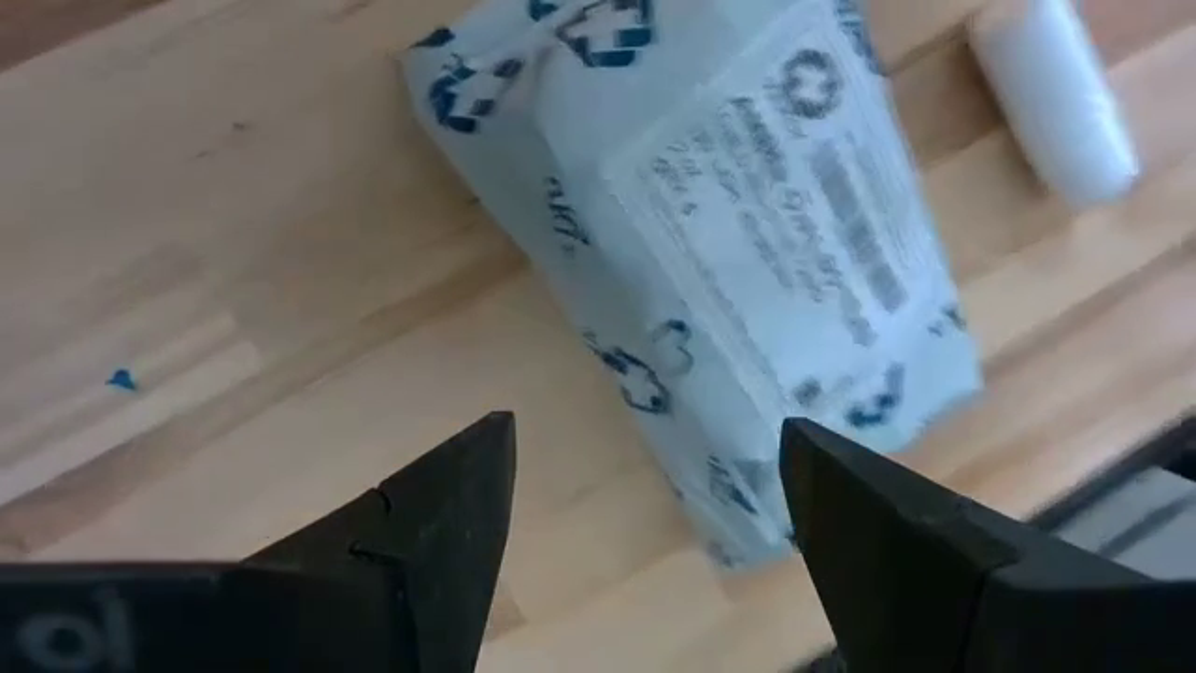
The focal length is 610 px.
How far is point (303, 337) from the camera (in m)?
0.172
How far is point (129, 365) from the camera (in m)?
0.162
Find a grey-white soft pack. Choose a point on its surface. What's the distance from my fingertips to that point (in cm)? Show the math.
Where the fingertips would meet: at (658, 447), depth ≈ 11.0 cm
Grey-white soft pack: at (666, 133), depth ≈ 13.7 cm
Ahead = object depth − fingertip depth = 13.7 − 11.0 = 2.7 cm
Right of the fingertips ≈ 0.4 cm
Down from the fingertips ≈ -6.6 cm
Distance = √(ahead² + right² + down²) = √(2.7² + 0.4² + (-6.6)²) = 7.1 cm
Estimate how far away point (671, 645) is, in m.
0.246
